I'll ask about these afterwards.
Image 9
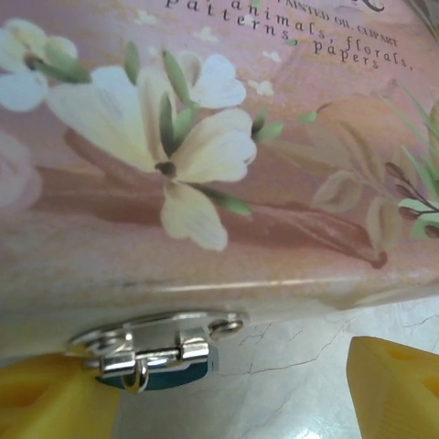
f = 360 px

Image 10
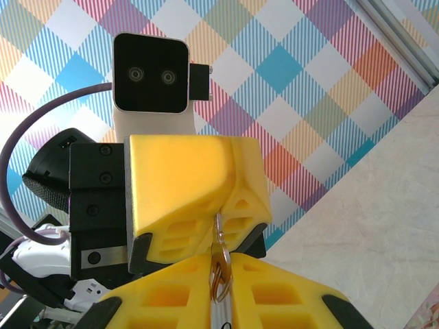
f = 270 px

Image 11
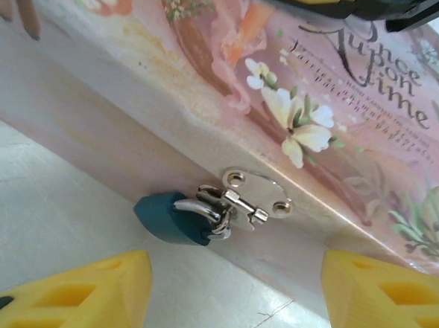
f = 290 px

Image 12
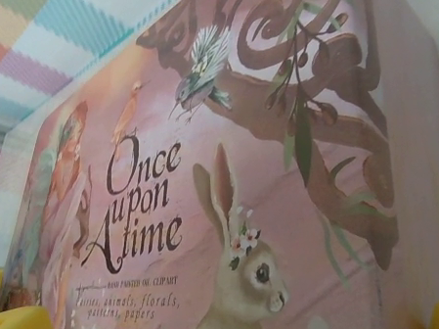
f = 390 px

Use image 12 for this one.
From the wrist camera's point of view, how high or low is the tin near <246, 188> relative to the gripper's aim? Up by 2.4 cm.
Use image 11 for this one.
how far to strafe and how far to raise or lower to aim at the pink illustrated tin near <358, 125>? Right by 4.3 cm; up by 3.7 cm.
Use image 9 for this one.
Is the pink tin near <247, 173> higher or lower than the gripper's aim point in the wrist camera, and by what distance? Up by 5.7 cm.
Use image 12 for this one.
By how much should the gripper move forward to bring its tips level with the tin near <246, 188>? 2.5 cm.
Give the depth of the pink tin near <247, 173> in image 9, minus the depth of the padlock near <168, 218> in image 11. -5.6 cm.
